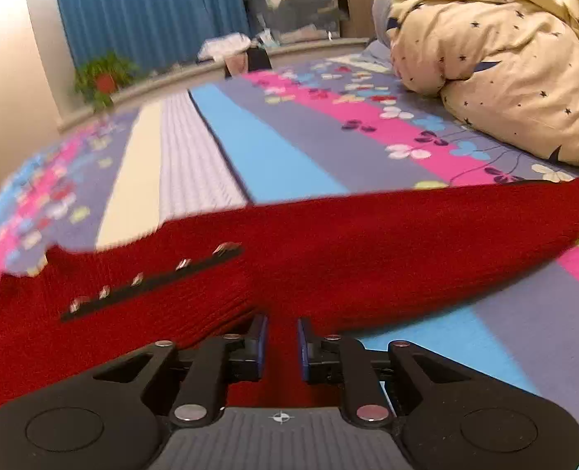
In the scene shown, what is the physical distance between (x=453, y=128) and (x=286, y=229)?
0.427m

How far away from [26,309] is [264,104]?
2.206ft

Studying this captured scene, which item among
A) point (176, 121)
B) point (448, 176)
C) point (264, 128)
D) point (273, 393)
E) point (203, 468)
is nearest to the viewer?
point (203, 468)

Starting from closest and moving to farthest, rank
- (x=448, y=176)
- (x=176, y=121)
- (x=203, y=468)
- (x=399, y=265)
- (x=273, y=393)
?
(x=203, y=468) → (x=273, y=393) → (x=399, y=265) → (x=448, y=176) → (x=176, y=121)

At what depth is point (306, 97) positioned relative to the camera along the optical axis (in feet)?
2.413

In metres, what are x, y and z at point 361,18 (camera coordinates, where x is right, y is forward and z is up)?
(0.478, 1.632, 1.431)

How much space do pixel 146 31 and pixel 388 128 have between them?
2.145 m

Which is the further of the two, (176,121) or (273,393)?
(176,121)

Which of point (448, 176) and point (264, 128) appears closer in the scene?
point (448, 176)

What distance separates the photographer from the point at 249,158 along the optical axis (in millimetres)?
451

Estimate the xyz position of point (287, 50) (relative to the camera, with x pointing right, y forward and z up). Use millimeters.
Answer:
(-8, 1616, 1105)

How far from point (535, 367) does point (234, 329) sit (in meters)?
0.205

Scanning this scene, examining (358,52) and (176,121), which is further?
(358,52)

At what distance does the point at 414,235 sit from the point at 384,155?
213 mm

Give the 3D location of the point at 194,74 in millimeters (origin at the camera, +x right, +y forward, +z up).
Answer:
(-531, 1536, 922)

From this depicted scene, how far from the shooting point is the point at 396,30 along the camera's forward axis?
18.45 inches

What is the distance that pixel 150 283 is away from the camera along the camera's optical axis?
0.223 meters

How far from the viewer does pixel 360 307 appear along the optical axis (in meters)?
0.188

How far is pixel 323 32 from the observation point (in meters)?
1.664

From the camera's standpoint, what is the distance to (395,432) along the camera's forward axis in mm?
50

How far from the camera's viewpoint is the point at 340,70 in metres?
0.989

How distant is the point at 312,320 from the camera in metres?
0.183

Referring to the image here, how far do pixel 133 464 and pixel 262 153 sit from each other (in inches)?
17.86
